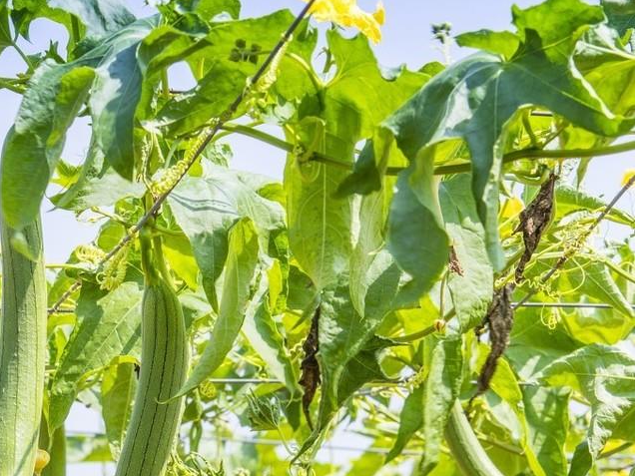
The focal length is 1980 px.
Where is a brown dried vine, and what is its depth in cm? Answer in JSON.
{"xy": [504, 293], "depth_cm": 156.6}
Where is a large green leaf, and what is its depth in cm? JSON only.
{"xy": [505, 94], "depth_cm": 137.4}
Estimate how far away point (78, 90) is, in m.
1.379
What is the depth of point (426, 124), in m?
1.384
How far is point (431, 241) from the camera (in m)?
1.332
